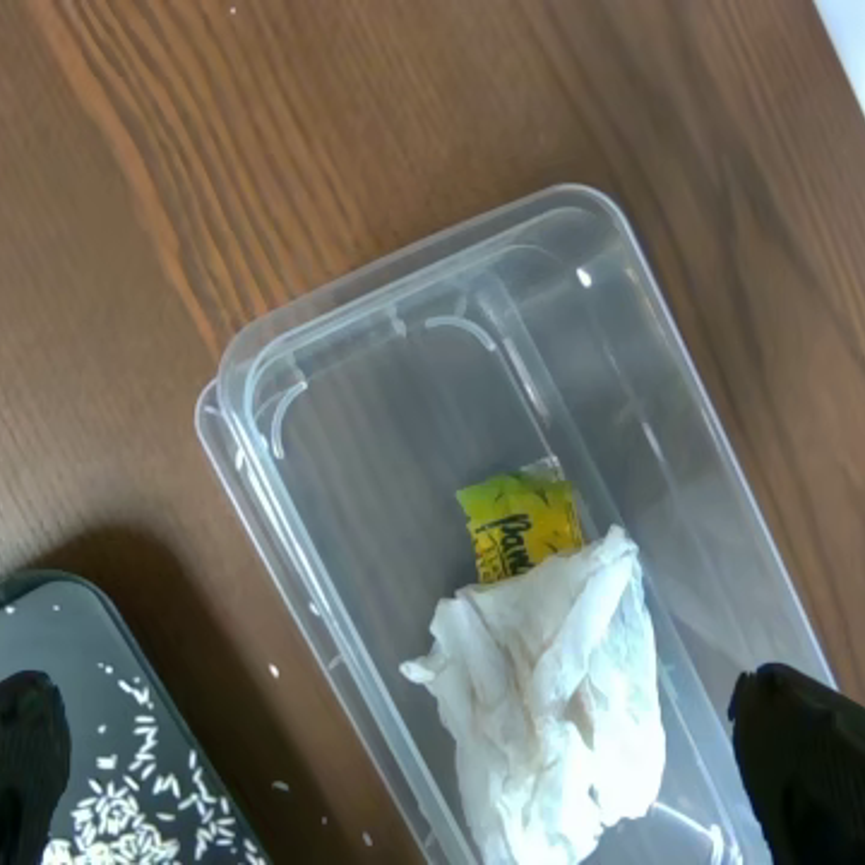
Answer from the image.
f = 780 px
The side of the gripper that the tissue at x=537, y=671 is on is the right.
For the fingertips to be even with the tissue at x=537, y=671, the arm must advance 16 cm.
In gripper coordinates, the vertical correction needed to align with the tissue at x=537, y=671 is 14 cm down.
